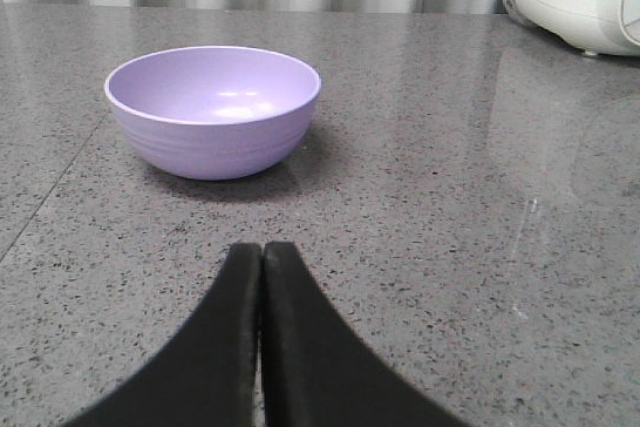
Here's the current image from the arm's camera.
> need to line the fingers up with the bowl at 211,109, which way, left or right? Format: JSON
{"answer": "left"}
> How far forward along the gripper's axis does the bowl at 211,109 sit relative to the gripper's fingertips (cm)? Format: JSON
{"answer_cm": 30.2}
